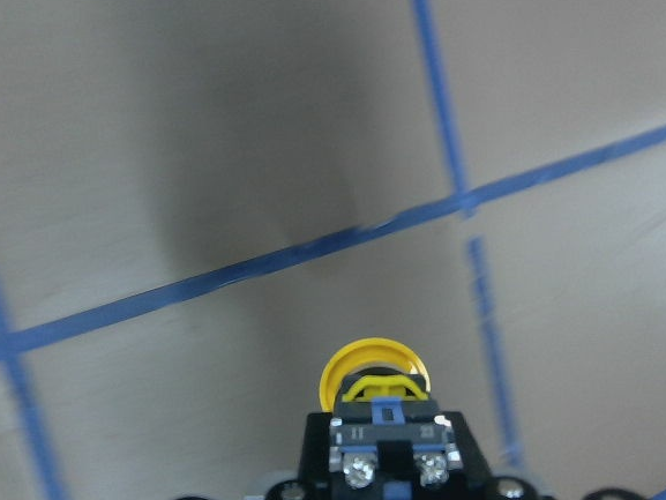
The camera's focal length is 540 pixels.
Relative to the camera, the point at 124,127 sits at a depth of 25.6 centimeters.
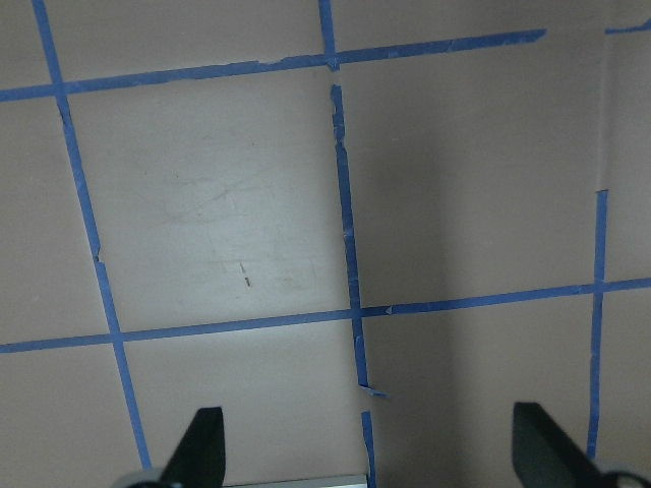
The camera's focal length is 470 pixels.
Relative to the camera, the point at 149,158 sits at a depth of 42.7 centimeters.
